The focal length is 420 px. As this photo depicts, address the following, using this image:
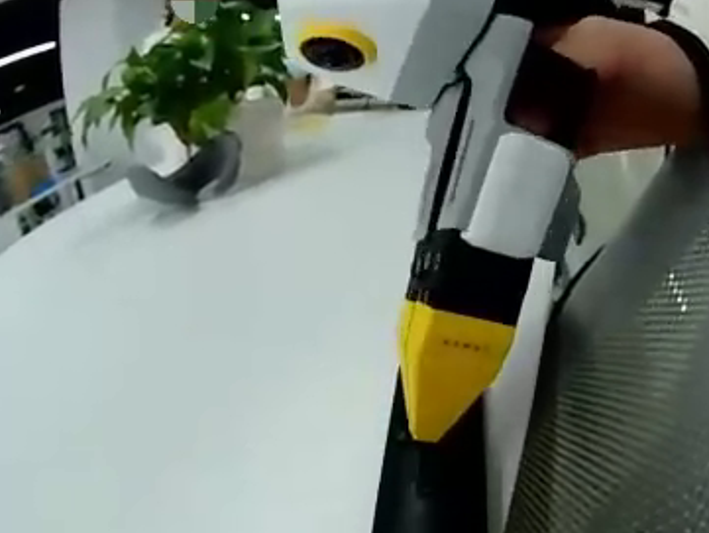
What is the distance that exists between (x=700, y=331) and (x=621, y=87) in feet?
0.29

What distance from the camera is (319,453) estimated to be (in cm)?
16.0

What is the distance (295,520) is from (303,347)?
0.354 feet

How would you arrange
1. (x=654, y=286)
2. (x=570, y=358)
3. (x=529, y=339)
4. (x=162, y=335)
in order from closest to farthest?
(x=654, y=286) < (x=570, y=358) < (x=529, y=339) < (x=162, y=335)

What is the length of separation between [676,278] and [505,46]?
0.11 m

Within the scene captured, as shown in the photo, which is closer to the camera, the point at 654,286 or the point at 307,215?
the point at 654,286

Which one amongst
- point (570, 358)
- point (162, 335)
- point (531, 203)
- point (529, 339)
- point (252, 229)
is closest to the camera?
point (531, 203)

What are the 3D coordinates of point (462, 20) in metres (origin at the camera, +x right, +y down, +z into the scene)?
(0.026, -0.071, 0.099)

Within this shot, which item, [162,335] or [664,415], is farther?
[162,335]

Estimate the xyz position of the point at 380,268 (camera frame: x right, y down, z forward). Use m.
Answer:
(0.018, 0.001, 0.302)

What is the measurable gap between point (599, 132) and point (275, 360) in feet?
0.62

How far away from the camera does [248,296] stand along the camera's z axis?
29.2 cm

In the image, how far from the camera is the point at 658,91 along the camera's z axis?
0.366 ft

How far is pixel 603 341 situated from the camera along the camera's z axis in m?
0.15

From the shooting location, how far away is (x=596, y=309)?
0.560 ft

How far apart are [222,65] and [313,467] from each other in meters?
0.59

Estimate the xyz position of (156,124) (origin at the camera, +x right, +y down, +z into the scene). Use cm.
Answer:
(-32.8, -24.3, 59.9)

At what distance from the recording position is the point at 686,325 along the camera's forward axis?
0.11 m

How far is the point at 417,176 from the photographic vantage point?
0.53 metres

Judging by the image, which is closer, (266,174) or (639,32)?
(639,32)

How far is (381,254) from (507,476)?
0.694ft

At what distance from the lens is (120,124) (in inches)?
23.92

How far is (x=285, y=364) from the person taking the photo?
21.6cm
